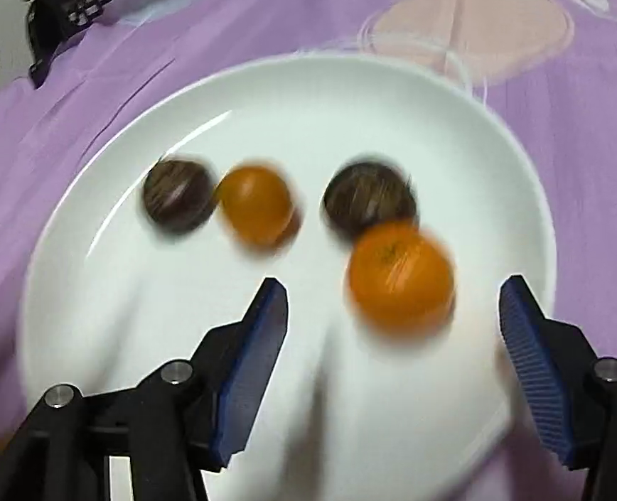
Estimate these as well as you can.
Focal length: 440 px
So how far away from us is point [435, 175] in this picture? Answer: Around 197 millimetres
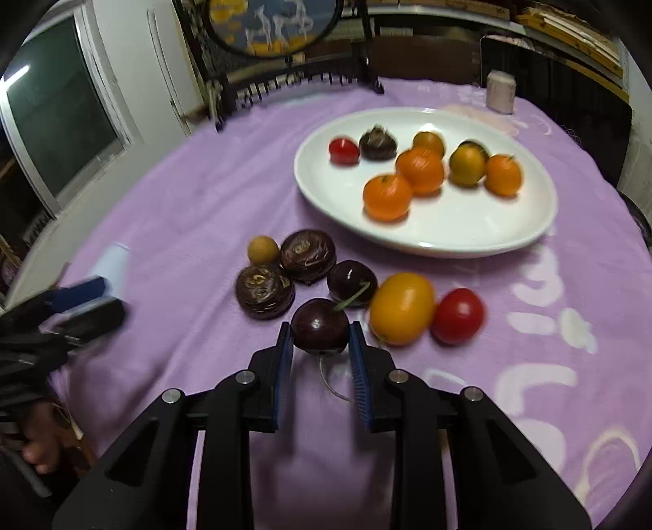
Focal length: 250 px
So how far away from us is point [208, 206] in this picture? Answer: Around 258 millimetres
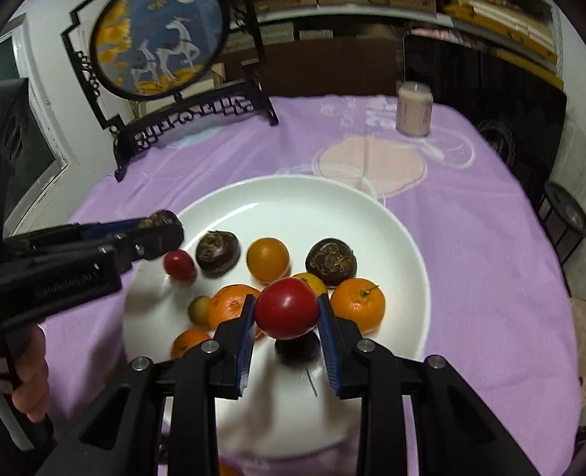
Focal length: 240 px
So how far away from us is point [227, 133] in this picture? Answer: Around 459 millimetres
